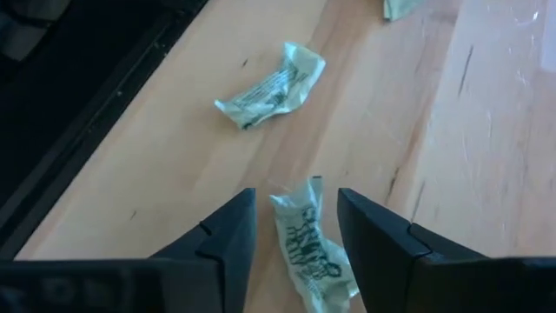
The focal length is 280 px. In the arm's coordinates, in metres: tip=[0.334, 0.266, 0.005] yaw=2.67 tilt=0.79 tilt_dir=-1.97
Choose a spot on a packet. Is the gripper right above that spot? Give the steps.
Packet: pixel (304, 228)
Spot straight below the gripper: (304, 204)
Gap right in the image: about 0.000 m
Gap up in the image: about -0.009 m
Image right, in the arm's axes = (cos(yaw), sin(yaw)) = (cos(2.67), sin(2.67)) = (-0.891, 0.454)
Image up, in the arm's axes = (-sin(yaw), cos(yaw)) = (-0.454, -0.891)
Move = gap right * image right + gap up * image up = 0.000 * (-0.891, 0.454) + (-0.009) * (-0.454, -0.891) = (0.004, 0.008) m
Target = tip + move = (0.334, 0.266) + (0.004, 0.008) = (0.338, 0.274) m
Length of the move = sqrt(0.004^2 + 0.008^2) = 0.009 m
Lined up (within 0.02 m)? 0.009 < 0.02, so yes
